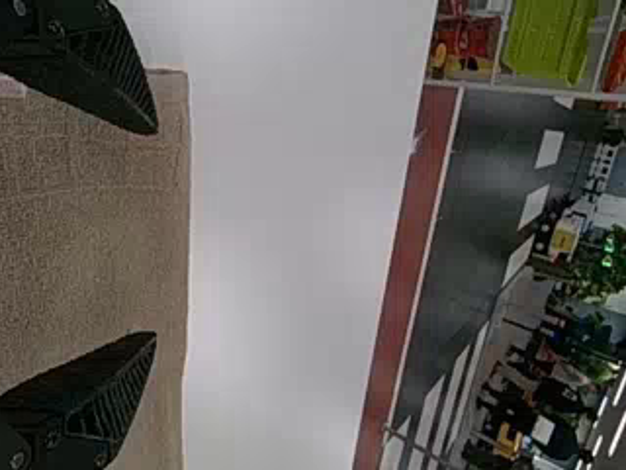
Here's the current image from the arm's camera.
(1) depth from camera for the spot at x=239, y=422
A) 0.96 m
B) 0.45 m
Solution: B
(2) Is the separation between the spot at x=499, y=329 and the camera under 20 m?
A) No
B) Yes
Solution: B
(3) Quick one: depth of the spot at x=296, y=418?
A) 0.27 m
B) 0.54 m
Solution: B
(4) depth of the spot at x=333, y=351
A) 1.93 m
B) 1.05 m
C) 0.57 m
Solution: C
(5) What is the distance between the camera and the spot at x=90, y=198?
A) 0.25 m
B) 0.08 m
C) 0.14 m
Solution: A
